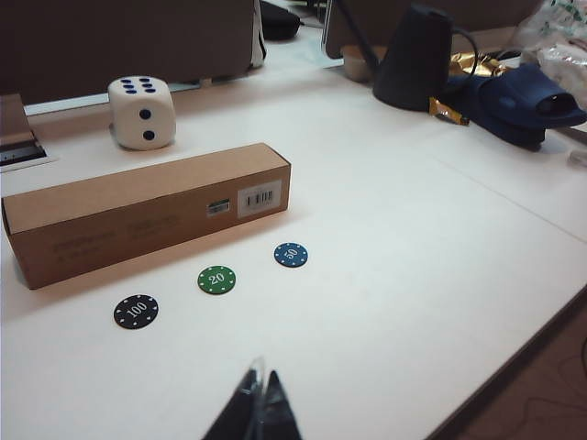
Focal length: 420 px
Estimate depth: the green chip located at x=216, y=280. 16.8 inches.
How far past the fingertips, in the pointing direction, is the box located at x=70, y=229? 10.5 inches.
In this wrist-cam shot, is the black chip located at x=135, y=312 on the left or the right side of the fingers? Left.
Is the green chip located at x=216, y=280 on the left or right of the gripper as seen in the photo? Left.
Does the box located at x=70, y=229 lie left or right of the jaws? Left.
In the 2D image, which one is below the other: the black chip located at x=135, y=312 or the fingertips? The fingertips.
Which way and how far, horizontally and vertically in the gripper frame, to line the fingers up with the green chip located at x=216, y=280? Left: 3.2 inches, then down: 7.1 inches.
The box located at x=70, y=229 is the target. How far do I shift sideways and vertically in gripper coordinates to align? Left: 8.1 inches, then down: 4.5 inches.
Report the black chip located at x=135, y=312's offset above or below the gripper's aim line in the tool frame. Down: 7.2 inches.
